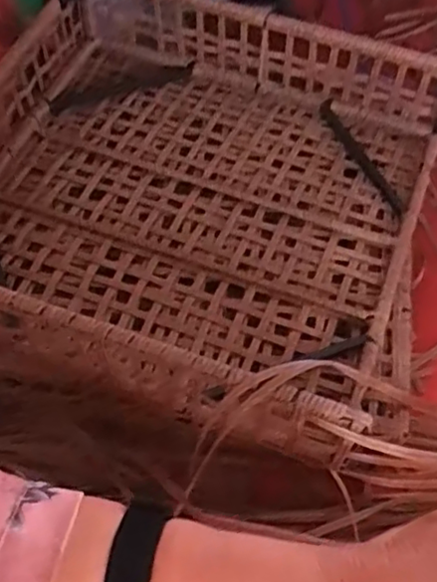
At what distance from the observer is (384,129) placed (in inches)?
42.41

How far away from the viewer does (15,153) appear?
3.015 feet

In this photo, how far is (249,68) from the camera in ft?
3.510

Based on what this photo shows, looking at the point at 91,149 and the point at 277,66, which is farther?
the point at 277,66

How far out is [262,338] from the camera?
2.755 ft

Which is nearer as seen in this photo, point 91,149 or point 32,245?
point 32,245

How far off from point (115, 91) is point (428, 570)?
2.929 ft

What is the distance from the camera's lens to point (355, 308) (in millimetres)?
868

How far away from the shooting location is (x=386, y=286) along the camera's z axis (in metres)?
0.888

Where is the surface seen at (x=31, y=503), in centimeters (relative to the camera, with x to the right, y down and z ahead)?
(-8.8, 9.9, 29.3)

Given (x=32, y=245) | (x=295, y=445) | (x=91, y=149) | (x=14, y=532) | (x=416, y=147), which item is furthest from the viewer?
(x=416, y=147)

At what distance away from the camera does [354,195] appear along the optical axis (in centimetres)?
98.8

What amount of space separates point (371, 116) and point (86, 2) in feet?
1.484

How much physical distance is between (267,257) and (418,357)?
0.301 m

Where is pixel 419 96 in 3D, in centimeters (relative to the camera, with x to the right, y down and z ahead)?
(30.0, -28.6, 105.1)

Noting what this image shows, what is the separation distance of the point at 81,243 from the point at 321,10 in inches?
32.63

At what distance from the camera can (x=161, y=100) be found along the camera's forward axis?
1.026m

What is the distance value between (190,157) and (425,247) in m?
0.424

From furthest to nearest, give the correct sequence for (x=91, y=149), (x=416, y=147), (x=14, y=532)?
(x=416, y=147)
(x=91, y=149)
(x=14, y=532)

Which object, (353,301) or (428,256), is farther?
(428,256)

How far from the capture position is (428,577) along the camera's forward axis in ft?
0.831

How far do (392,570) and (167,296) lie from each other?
2.018ft

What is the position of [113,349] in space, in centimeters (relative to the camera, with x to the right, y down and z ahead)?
(-12.3, 7.0, 76.8)
